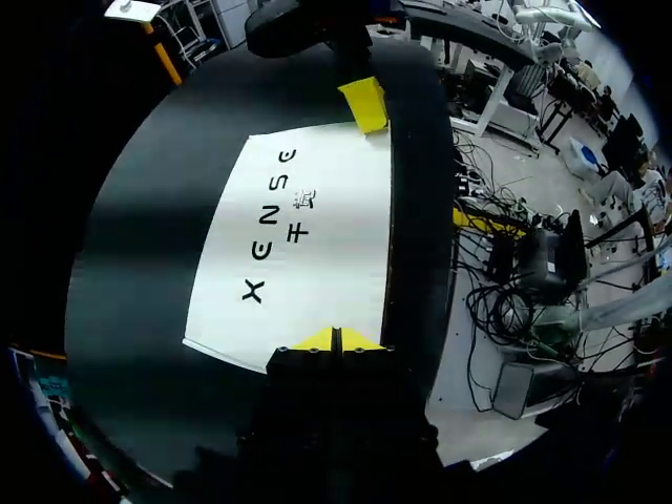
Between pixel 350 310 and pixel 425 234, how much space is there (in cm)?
11.2

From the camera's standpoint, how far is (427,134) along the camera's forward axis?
0.229 meters

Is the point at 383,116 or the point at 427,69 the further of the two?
the point at 427,69

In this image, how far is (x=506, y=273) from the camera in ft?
2.531

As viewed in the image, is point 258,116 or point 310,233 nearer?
point 310,233

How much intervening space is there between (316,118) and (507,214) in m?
1.224

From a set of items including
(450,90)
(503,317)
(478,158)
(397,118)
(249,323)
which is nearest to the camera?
(249,323)

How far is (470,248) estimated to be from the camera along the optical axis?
0.851 meters

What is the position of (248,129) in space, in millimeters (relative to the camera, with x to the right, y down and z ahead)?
(-120, -158, 252)

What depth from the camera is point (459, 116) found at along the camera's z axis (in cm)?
119.7

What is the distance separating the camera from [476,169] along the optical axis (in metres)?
1.098

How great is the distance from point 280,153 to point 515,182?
1551 mm

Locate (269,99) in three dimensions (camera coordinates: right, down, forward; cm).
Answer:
(-10.5, -22.7, 27.5)

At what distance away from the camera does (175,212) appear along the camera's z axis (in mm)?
216

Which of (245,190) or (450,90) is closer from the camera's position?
(245,190)

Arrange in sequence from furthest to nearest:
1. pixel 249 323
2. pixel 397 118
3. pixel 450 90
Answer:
pixel 450 90 > pixel 397 118 > pixel 249 323

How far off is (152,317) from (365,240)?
0.242 meters

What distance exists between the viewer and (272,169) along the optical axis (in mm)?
157

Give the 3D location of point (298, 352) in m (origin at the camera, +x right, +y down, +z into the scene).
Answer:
(-0.016, 0.044, 0.084)

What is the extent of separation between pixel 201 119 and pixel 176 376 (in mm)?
383

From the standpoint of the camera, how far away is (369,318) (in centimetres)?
10.9

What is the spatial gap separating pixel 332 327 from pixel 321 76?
0.374m

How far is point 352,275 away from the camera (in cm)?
11.7
